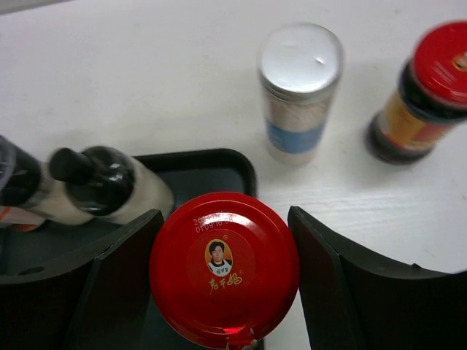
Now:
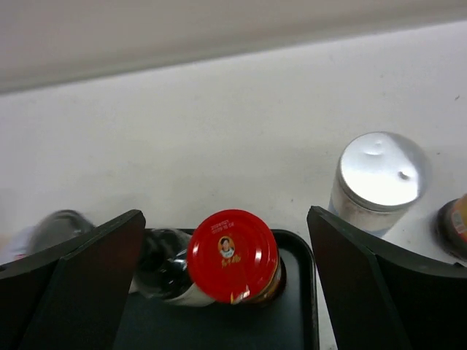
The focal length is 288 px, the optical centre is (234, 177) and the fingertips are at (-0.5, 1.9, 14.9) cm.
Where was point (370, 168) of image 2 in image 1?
[288, 59]
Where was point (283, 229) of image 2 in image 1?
[226, 148]
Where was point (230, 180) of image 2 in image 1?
[175, 108]
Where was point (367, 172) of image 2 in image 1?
[286, 63]
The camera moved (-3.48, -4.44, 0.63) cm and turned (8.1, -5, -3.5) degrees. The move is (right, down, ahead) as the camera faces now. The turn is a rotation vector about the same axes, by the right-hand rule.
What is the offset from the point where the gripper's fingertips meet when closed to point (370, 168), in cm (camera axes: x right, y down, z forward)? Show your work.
In image 1: (288, 59)
Lens distortion: small
Without the rotation = (288, 59) rotated by (-8.1, 5, 3.5) degrees = (317, 106)
Disparity in y = 106 - 168 = -62 px
Pixels from centre = 106 - 177 = -71 px
Depth = (focal length × move down - pixels from centre × move ahead) / disparity = (288 × (-4.44) - (-71) × 0.63) / (-62) = (-1278.72 - (-44.73)) / (-62) = -1233.99 / (-62) = 19.9 cm
Right of the camera = (x - centre x) × depth / focal length = (370 - 234) × 19.9 / 288 = 9.4 cm
Down from the camera = (y - centre y) × depth / focal length = (168 - 177) × 19.9 / 288 = -0.6 cm
From the fingertips = (right, down, depth) - fingertips = (9.4, -0.6, 19.9) - (-0.5, 1.9, 14.9) = (9.9, -2.5, 5.0) cm
If I closed now, would that point be between the fingertips? no
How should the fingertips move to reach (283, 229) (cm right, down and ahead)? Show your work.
In image 1: (226, 148)
Lens distortion: small
Without the rotation = (226, 148) rotated by (-8.1, 5, 3.5) degrees = (252, 189)
Disparity in y = 189 - 229 = -40 px
Pixels from centre = 189 - 177 = 12 px
Depth = (focal length × move down - pixels from centre × move ahead) / disparity = (288 × (-4.44) - 12 × 0.63) / (-40) = (-1278.72 - 7.56) / (-40) = -1286.28 / (-40) = 32.2 cm
Right of the camera = (x - centre x) × depth / focal length = (283 - 234) × 32.2 / 288 = 5.5 cm
Down from the camera = (y - centre y) × depth / focal length = (229 - 177) × 32.2 / 288 = 5.8 cm
From the fingertips = (right, down, depth) - fingertips = (5.5, 5.8, 32.2) - (-0.5, 1.9, 14.9) = (6.0, 3.9, 17.3) cm
If I closed now, would that point be between the fingertips? no
